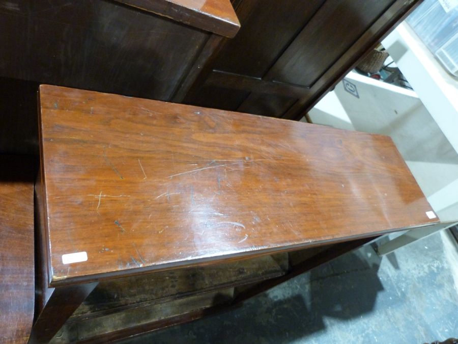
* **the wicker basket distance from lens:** 2.8 m
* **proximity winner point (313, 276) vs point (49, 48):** point (49, 48)
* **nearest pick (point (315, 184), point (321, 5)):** point (315, 184)
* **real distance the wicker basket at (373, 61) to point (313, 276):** 1.3 m
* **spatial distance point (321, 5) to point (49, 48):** 0.8 m
